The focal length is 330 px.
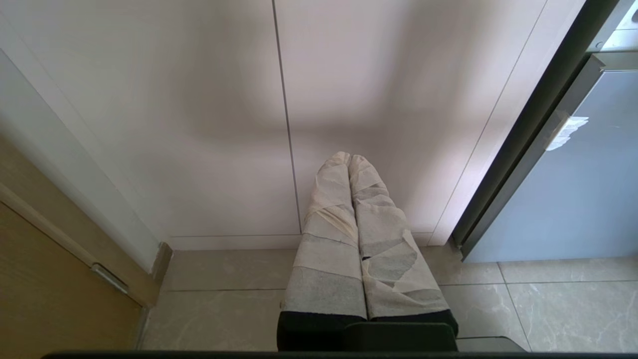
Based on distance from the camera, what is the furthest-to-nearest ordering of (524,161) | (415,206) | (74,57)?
1. (415,206)
2. (524,161)
3. (74,57)

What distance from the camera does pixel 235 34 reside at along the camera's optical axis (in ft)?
1.929

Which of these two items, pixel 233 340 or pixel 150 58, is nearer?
pixel 150 58

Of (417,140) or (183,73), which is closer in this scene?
(183,73)

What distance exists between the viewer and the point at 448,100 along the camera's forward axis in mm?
717

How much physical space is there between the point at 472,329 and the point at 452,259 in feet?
0.825

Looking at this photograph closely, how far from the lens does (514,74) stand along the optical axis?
0.668 meters

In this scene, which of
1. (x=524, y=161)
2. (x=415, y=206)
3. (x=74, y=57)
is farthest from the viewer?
(x=415, y=206)

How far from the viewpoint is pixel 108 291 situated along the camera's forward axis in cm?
88.2

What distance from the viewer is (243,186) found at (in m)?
0.940

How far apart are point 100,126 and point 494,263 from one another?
4.343ft

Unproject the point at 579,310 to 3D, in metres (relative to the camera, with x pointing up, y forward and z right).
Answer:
(-0.437, 1.107, 0.894)

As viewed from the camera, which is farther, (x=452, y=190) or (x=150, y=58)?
(x=452, y=190)

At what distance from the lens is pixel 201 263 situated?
47.84 inches

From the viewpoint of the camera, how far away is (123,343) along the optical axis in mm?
941

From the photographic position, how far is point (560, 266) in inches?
47.45

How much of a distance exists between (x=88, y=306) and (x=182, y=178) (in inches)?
15.19

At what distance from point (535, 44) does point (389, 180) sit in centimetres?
45.4

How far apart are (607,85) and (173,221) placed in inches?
45.27

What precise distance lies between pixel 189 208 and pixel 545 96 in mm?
987

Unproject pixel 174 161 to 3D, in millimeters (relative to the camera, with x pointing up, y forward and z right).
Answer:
(57, 838, -373)

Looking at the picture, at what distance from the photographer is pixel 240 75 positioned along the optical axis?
65.6 centimetres

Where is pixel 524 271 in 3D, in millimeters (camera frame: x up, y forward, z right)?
(-329, 1197, 760)
